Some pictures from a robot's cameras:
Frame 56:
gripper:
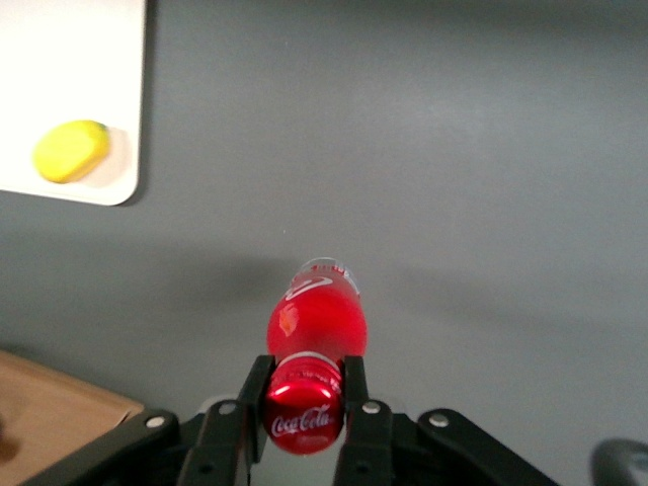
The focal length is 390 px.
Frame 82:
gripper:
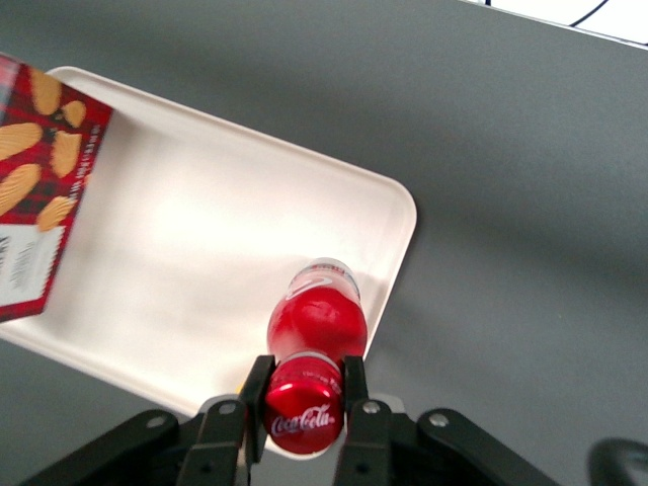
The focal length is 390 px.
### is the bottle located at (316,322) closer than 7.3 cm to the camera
No

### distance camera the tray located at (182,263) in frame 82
Roughly 37.1 cm.

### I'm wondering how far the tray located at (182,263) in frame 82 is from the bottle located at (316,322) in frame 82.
roughly 24.1 cm

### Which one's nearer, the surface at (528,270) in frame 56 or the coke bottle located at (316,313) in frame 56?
The coke bottle located at (316,313) in frame 56, by the look of it.

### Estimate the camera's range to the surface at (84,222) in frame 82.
About 37.9 cm.

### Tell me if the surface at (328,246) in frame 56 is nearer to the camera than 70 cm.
Yes

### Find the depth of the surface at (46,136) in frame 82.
I'd estimate 31.8 cm.

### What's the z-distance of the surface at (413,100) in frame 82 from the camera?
Maybe 35.4 cm.

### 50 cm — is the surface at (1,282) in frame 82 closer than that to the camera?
Yes

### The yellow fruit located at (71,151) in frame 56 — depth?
Roughly 39.5 cm.

